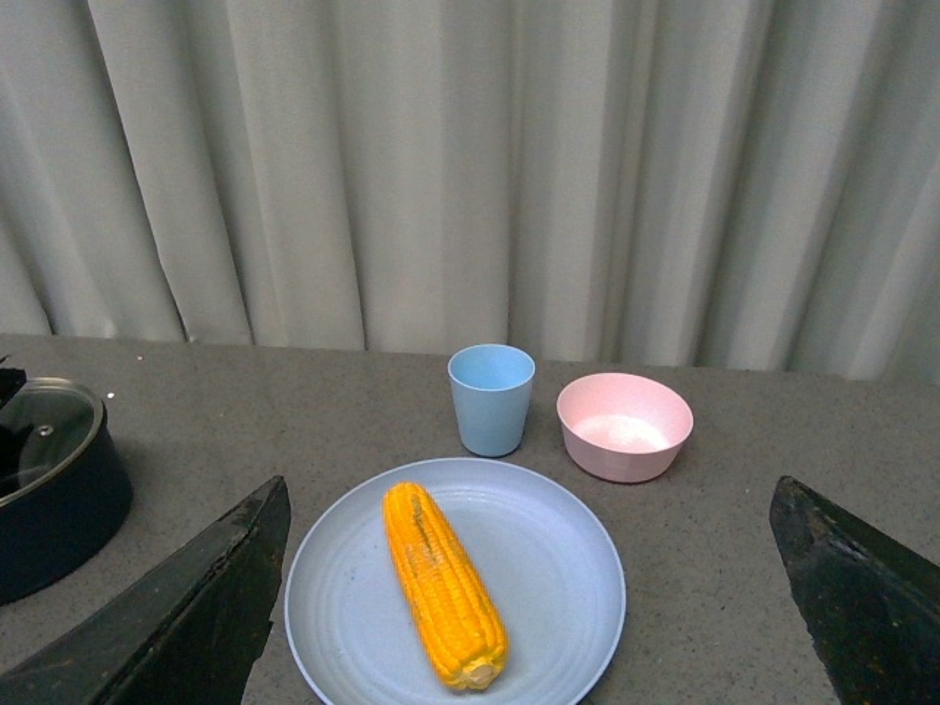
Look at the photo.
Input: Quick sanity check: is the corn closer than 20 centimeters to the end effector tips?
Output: No.
